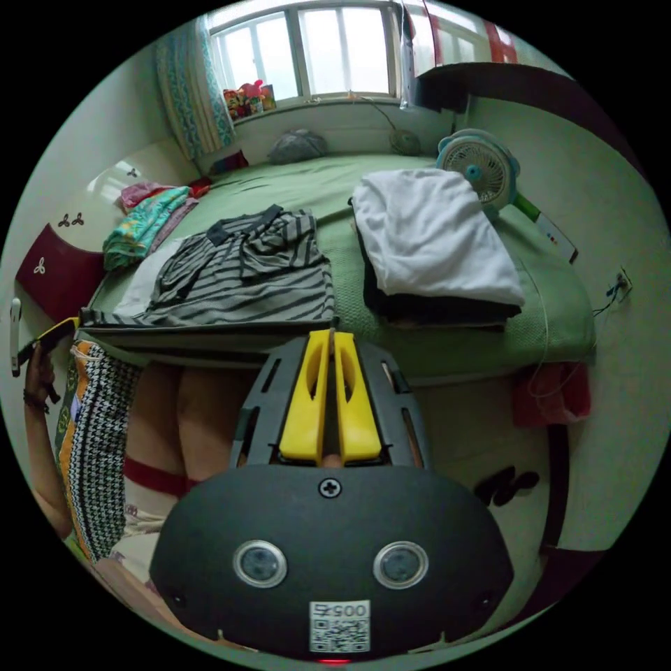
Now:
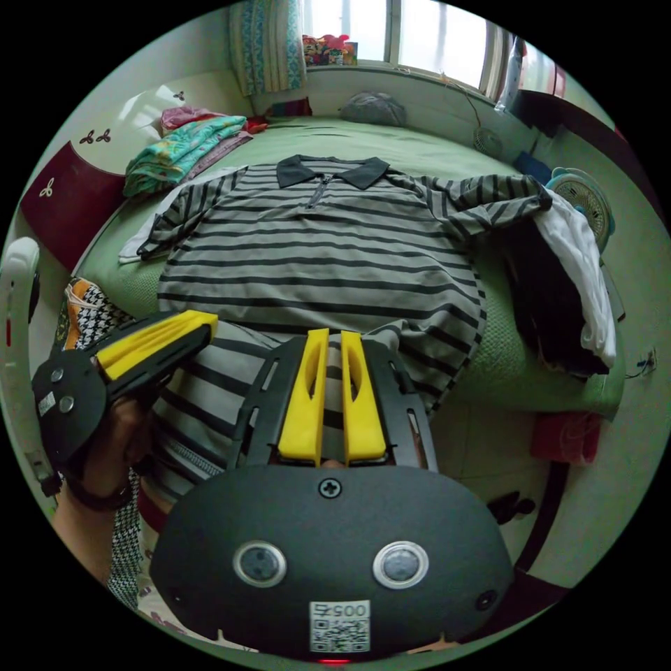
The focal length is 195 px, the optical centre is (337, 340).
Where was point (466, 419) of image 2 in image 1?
[423, 404]
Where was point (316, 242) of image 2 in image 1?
[221, 288]
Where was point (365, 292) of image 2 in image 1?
[242, 313]
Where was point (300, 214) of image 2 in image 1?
[214, 272]
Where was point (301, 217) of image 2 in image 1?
[215, 273]
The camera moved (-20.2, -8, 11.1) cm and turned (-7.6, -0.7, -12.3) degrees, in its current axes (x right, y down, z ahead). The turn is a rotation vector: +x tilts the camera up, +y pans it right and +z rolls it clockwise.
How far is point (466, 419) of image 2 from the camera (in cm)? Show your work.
Match in image 1: (423, 404)
Lens distortion: too large to triangulate
Depth ~ 62.6 cm
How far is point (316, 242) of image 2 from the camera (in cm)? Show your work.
Match in image 1: (221, 288)
Lens distortion: too large to triangulate
Depth ~ 27.9 cm
